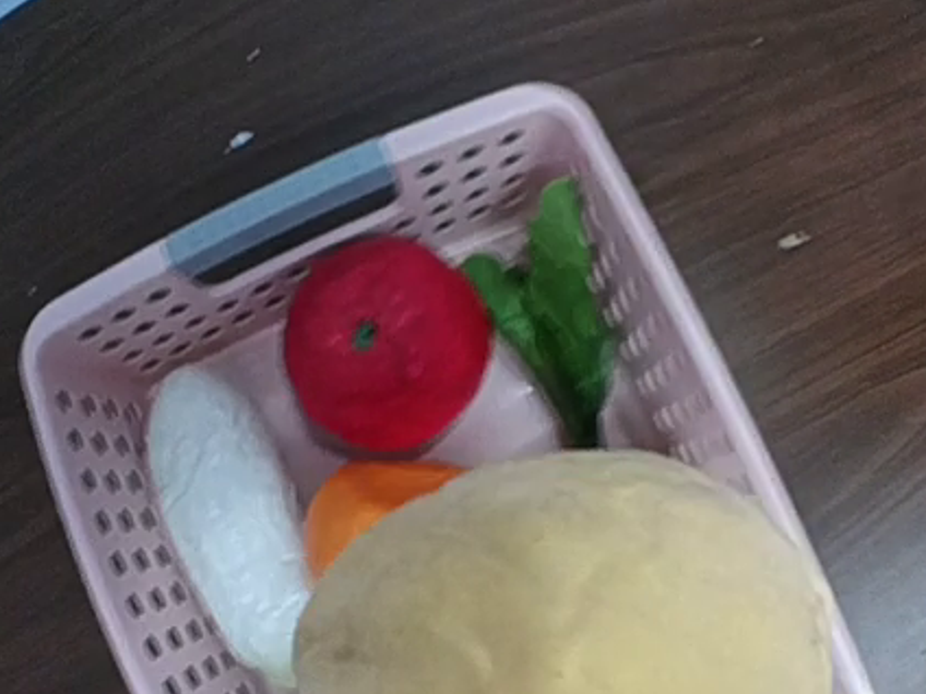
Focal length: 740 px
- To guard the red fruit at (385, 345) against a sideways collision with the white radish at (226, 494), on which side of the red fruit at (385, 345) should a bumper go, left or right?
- Left.
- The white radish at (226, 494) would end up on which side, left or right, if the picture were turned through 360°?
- Left.
